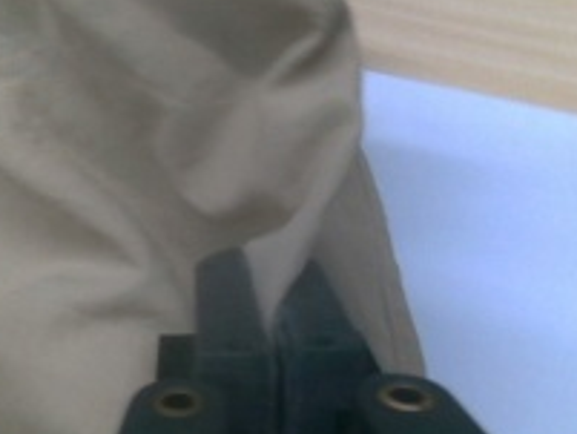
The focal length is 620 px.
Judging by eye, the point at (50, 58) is 15.0 cm from the camera.
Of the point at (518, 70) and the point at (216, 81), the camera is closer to the point at (216, 81).
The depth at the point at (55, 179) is 13.9 cm.
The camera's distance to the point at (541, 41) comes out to 24.1 cm.
